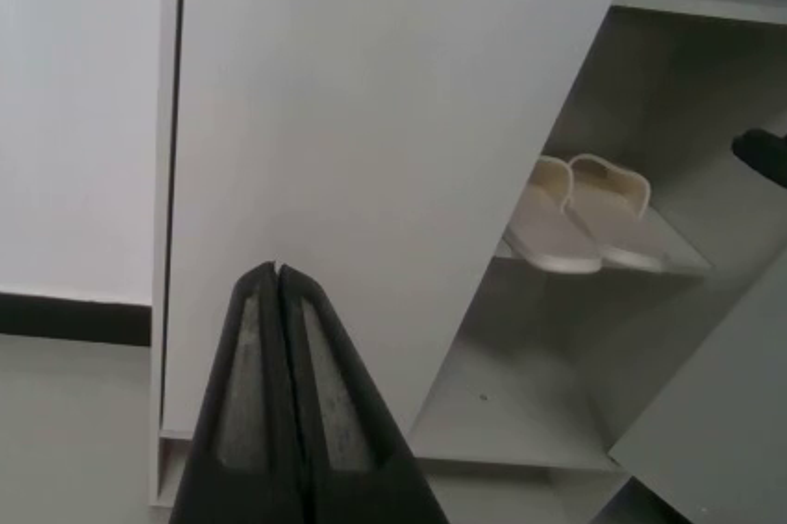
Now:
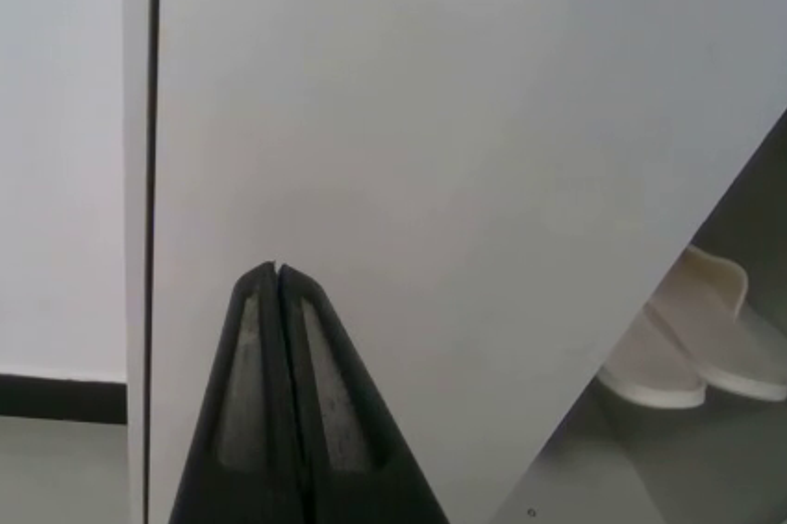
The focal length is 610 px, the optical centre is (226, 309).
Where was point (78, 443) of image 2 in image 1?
[100, 358]
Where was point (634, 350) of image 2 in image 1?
[551, 236]
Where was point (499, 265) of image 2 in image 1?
[429, 133]
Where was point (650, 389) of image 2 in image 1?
[557, 258]
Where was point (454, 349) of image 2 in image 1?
[402, 203]
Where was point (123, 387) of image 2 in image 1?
[146, 312]
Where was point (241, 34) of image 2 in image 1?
out of view
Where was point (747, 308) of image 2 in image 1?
[650, 217]
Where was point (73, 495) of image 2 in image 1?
[97, 397]
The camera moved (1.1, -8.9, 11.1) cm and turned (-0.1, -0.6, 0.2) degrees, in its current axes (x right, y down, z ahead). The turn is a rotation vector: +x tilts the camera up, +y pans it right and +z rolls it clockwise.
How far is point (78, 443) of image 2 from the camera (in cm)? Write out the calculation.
In image 1: (100, 358)
Lens distortion: small
Without the rotation = (100, 358) rotated by (0.1, 0.6, -0.2) degrees = (107, 357)
Disparity in y = 357 - 443 = -86 px
Pixels from centre = 357 - 309 = 48 px
Depth = (focal length × move down - pixels from centre × move ahead) / disparity = (610 × (-8.9) - 48 × 11.1) / (-86) = (-5429 - 532.8) / (-86) = -5961.8 / (-86) = 69.3 cm
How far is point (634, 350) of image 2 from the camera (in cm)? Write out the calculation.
In image 1: (551, 236)
Lens distortion: small
Without the rotation = (551, 236) rotated by (0.1, 0.6, -0.2) degrees = (559, 233)
Disparity in y = 233 - 350 = -117 px
Pixels from centre = 233 - 309 = -76 px
Depth = (focal length × move down - pixels from centre × move ahead) / disparity = (610 × (-8.9) - (-76) × 11.1) / (-117) = (-5429 - (-843.6)) / (-117) = -4585.4 / (-117) = 39.2 cm
